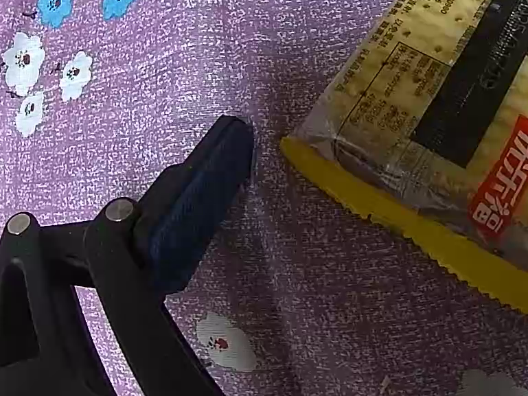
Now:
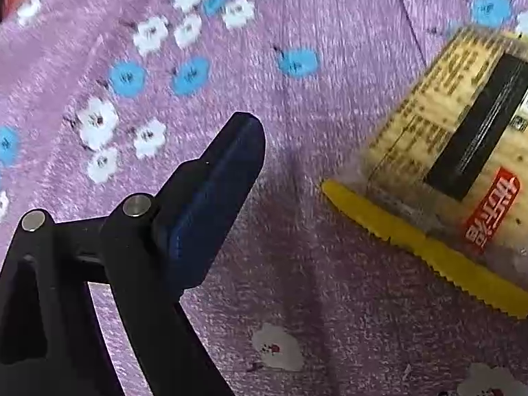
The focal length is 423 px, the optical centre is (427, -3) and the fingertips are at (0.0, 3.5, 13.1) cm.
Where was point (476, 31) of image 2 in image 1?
out of view
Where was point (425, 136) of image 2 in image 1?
[412, 72]
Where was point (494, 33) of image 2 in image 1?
out of view
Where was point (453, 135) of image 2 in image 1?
[451, 70]
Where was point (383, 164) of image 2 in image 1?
[355, 114]
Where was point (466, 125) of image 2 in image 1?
[469, 56]
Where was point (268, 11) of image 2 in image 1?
out of view
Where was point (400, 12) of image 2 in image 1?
out of view
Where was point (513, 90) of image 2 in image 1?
out of view
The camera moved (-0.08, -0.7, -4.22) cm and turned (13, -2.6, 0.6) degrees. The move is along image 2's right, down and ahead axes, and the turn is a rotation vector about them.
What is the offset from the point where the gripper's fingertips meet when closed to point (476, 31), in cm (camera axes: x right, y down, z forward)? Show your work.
Match in image 1: out of view, so can't triangulate
Depth ≈ 17.1 cm
Right of the camera = (x - centre x) · depth / focal length = (476 - 427) · 17.1 / 423 = 2.0 cm
Down from the camera = (y - centre y) · depth / focal length = (31 - (-3)) · 17.1 / 423 = 1.4 cm
From the fingertips = (right, down, depth) - fingertips = (2.0, 1.4, 17.1) - (0.0, 3.5, 13.1) = (2.0, -2.1, 4.0) cm
Would closing now pinch that exact spot? no
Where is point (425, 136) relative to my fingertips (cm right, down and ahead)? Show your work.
Match in image 1: (412, 72)
Lens distortion: too large to triangulate
Depth ≈ 13.9 cm
Right of the camera = (x - centre x) · depth / focal length = (425 - 427) · 13.9 / 423 = -0.1 cm
Down from the camera = (y - centre y) · depth / focal length = (136 - (-3)) · 13.9 / 423 = 4.6 cm
From the fingertips = (right, down, depth) - fingertips = (-0.1, 4.6, 13.9) - (0.0, 3.5, 13.1) = (-0.1, 1.1, 0.8) cm
Would closing now pinch that exact spot? maybe
